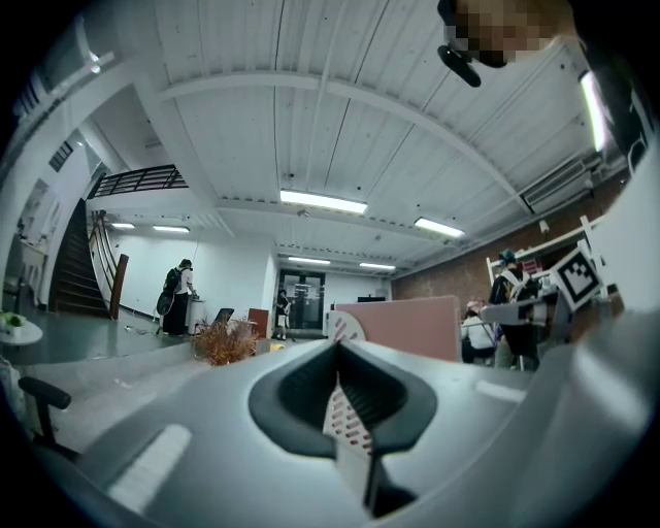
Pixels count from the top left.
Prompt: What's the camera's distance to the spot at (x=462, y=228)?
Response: ~2.988 meters.

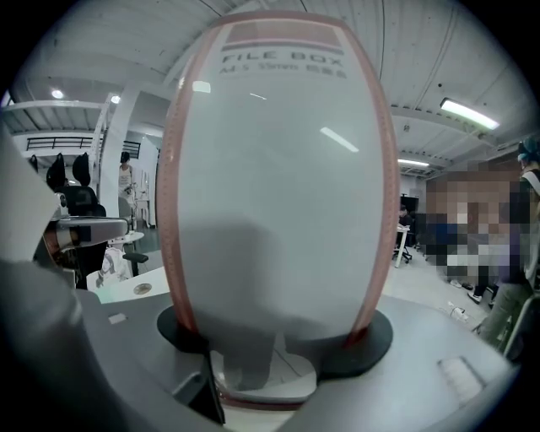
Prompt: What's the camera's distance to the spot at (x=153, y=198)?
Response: ~2.664 meters.

